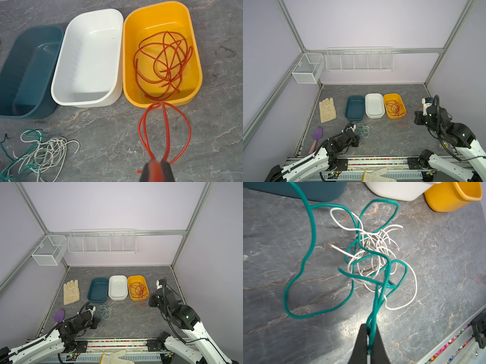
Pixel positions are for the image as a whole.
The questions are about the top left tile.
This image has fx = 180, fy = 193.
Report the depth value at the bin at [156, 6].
16.9 in
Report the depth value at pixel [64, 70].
19.4 in
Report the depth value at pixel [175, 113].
15.5 in
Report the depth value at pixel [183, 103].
14.8 in
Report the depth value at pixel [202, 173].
13.4 in
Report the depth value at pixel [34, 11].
27.9 in
